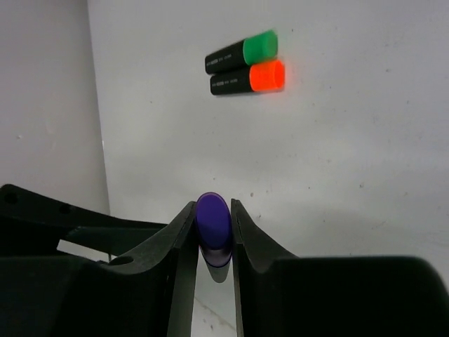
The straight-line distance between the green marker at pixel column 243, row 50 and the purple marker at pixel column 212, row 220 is 22 cm.
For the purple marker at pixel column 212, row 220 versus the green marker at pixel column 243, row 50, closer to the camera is the purple marker.
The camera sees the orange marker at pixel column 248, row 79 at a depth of 28 cm.
